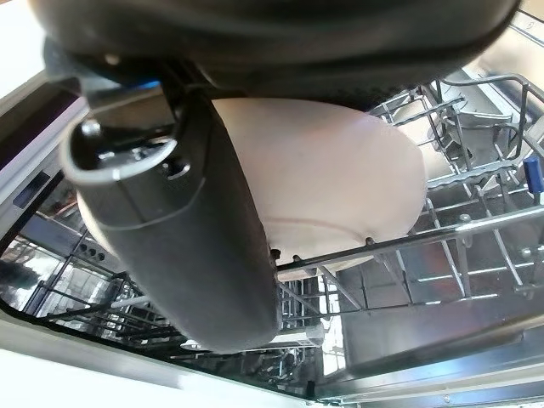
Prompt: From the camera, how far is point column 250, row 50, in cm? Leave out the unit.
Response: 5.0

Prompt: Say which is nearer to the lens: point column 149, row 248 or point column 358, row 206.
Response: point column 149, row 248

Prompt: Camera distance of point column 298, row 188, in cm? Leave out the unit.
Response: 10.2

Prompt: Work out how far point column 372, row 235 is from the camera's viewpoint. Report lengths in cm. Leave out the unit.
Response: 13.0

